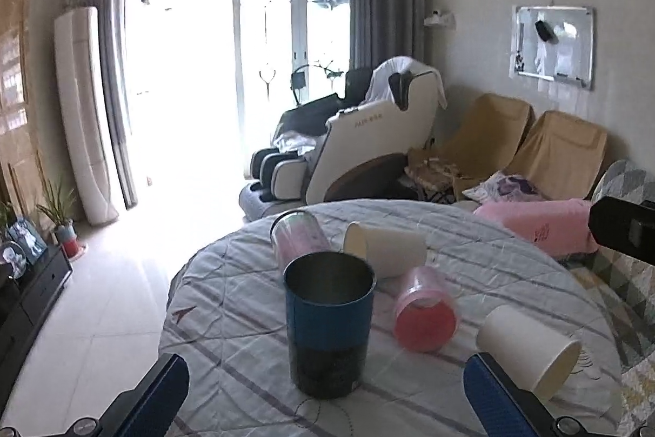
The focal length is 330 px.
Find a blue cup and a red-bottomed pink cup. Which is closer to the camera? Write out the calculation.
Blue cup: pixel (329, 287), depth: about 25.8 cm
Red-bottomed pink cup: pixel (426, 312), depth: about 28.5 cm
Depths: 25.8 < 28.5
Closer: blue cup
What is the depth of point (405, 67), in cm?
184.4
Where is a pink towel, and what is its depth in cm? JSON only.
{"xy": [557, 226], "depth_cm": 92.3}
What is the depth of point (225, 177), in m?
2.769
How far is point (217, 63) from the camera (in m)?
2.505
